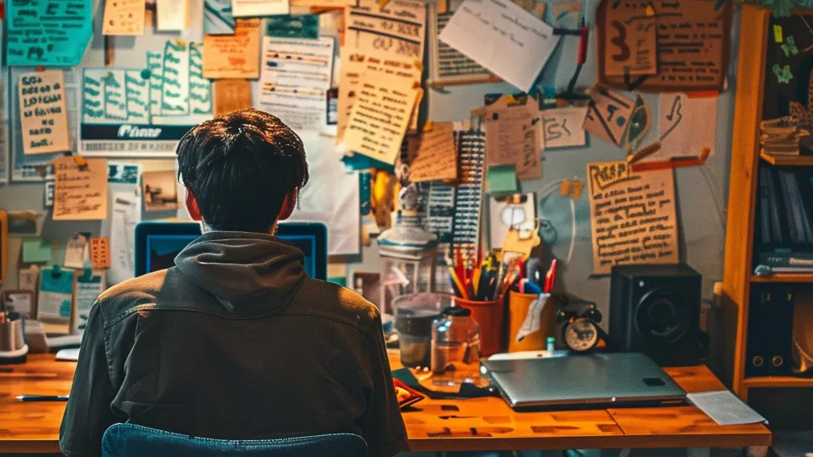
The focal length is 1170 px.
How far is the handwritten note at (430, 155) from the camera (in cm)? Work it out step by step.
Edges: (432, 121), (432, 181)
Physical size ~ 15.3 cm
Apparent size = 181 - 121 = 60 px
Distance from the camera = focal length * physical size / apparent size = 1170 * 15.3 / 60 = 298.4 cm
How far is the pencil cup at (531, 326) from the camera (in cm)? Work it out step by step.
Edges: (531, 293), (531, 350)
Physical size ~ 14.4 cm
Apparent size = 350 - 293 = 57 px
Distance from the camera = focal length * physical size / apparent size = 1170 * 14.4 / 57 = 295.6 cm
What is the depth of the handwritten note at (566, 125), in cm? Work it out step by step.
Edges: (538, 117), (586, 117)
Physical size ~ 12.2 cm
Apparent size = 586 - 538 = 48 px
Distance from the camera = focal length * physical size / apparent size = 1170 * 12.2 / 48 = 297.4 cm
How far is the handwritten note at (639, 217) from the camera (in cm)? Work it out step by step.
Edges: (608, 161), (608, 274)
Physical size ~ 29.7 cm
Apparent size = 274 - 161 = 113 px
Distance from the camera = focal length * physical size / apparent size = 1170 * 29.7 / 113 = 307.5 cm
